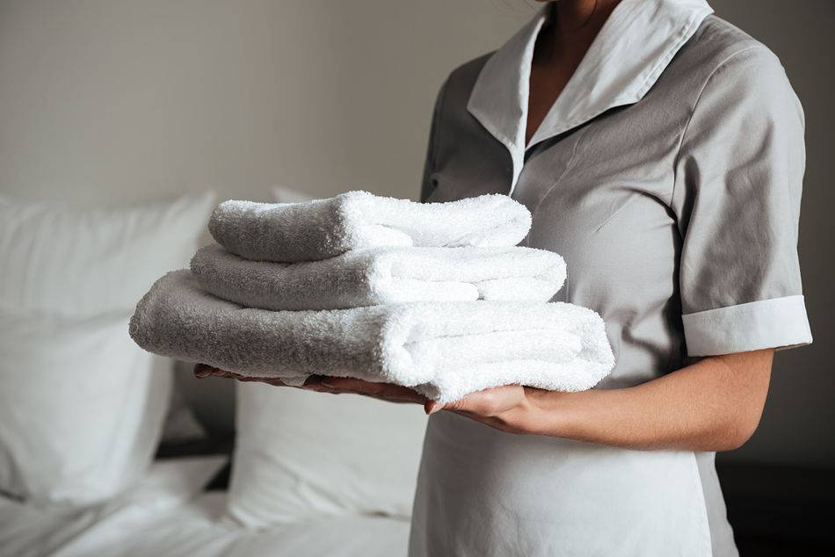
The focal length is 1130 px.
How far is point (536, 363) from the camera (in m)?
0.800
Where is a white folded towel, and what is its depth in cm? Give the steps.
Pixel: (380, 340)
Endpoints: (130, 326), (612, 354)
Size in the image = sqrt((612 - 130)^2 + (354 - 326)^2) = 483 px
True size: about 33.2 cm
Distance from the camera = focal length * true size / size in the image = 1130 * 33.2 / 483 = 77.7 cm
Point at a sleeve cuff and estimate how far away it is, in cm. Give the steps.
Pixel: (748, 327)
Endpoints: (685, 335), (808, 319)
Size in the image = sqrt((808 - 685)^2 + (335 - 319)^2) = 124 px
True size: about 9.9 cm
Distance from the camera = focal length * true size / size in the image = 1130 * 9.9 / 124 = 90.2 cm
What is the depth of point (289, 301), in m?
0.789
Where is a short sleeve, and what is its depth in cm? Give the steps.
Pixel: (742, 209)
Endpoints: (736, 351), (747, 48)
Size in the image = sqrt((747 - 736)^2 + (351 - 48)^2) = 303 px
True size: about 24.4 cm
Distance from the camera = focal length * true size / size in the image = 1130 * 24.4 / 303 = 91.0 cm
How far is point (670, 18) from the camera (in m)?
0.983
